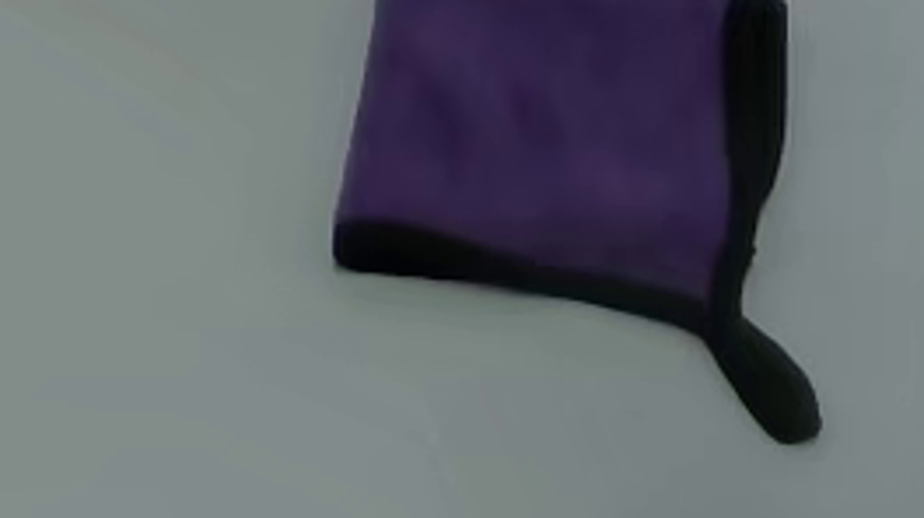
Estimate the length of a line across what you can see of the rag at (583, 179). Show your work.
Actual span ≈ 11.2 cm
Opposite edges: (352, 138), (762, 211)
Apparent span = sqrt((762 - 352)^2 + (211 - 138)^2) = 416 px
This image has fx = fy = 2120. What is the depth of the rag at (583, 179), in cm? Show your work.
Depth = focal length * actual span / apparent span = 2120 * 11.2 / 416 = 57.1 cm
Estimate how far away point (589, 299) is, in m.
0.56
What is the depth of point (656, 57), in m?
0.60
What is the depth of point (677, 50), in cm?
59.7
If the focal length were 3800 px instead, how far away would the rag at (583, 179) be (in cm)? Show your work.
Depth = focal length * actual span / apparent span = 3800 * 11.2 / 416 = 102.3 cm
